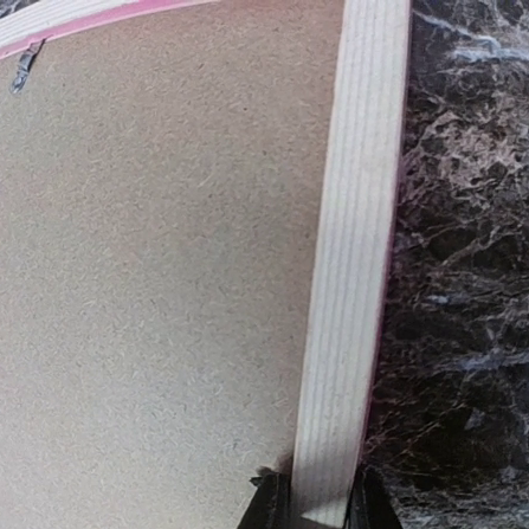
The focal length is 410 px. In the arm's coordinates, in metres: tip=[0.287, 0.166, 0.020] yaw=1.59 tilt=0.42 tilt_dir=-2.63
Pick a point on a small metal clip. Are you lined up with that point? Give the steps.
Small metal clip: at (28, 56)
Spot straight below the gripper: (323, 479)
Gap right in the image ≈ -0.108 m
Gap up in the image ≈ 0.135 m
Image right, in the arm's axes = (cos(yaw), sin(yaw)) = (cos(1.59), sin(1.59)) = (-0.019, 1.000)
Image up, in the arm's axes = (-sin(yaw), cos(yaw)) = (-1.000, -0.019)
Move = gap right · image right + gap up · image up = -0.108 · (-0.019, 1.000) + 0.135 · (-1.000, -0.019) = (-0.133, -0.111) m
New position = tip + move = (0.287, 0.166) + (-0.133, -0.111) = (0.154, 0.055) m
Distance to move = √((-0.133)² + (-0.111)²) = 0.173 m
Lined up (within 0.02 m)? 0.173 ≥ 0.02, so no
